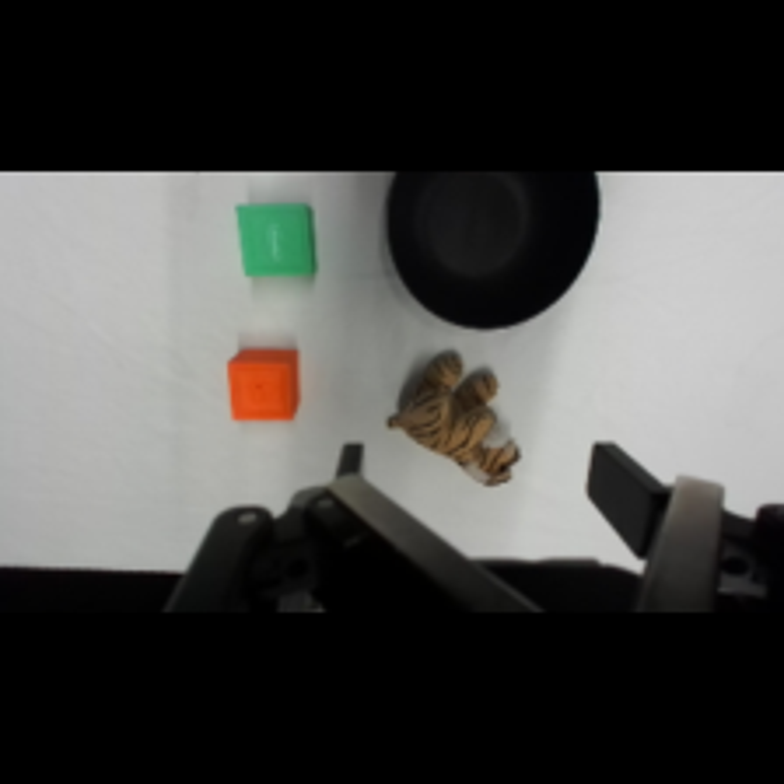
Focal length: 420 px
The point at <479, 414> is 6.1 cm above the table.
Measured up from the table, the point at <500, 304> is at 3.5 cm.
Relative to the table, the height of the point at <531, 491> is 0.0 cm.
